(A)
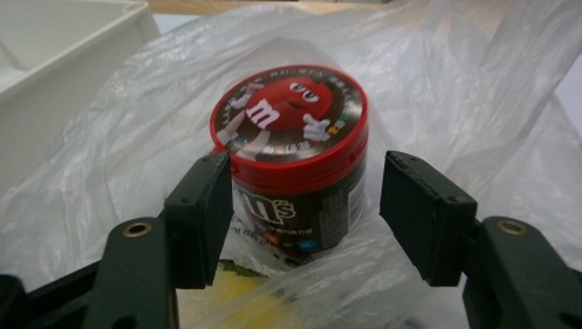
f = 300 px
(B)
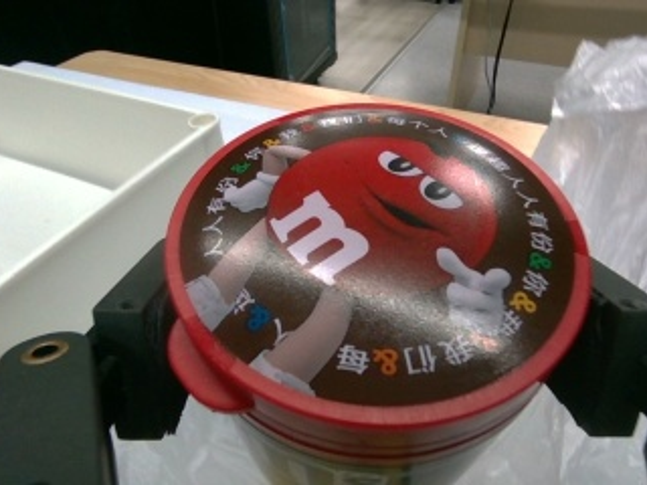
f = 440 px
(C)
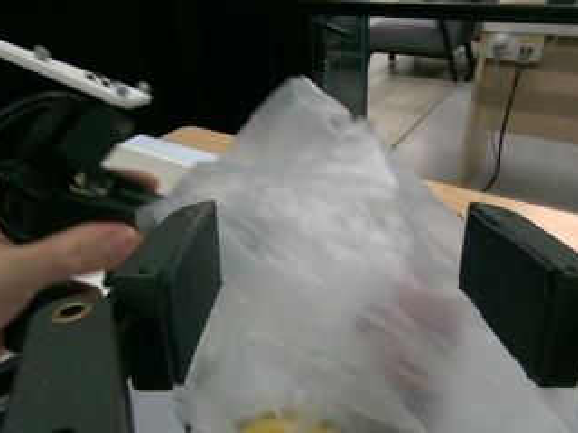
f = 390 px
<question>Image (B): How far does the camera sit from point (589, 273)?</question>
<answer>Around 7.2 centimeters.</answer>
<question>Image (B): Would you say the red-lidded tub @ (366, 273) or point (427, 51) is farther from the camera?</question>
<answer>Probably point (427, 51).</answer>
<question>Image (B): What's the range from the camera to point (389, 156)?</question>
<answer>9.1 centimeters or so.</answer>
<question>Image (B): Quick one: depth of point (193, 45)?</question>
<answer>About 139.7 centimeters.</answer>
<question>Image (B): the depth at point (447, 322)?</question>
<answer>Its depth is about 6.6 centimeters.</answer>
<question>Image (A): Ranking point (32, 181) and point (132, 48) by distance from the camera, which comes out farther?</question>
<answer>It would be point (132, 48).</answer>
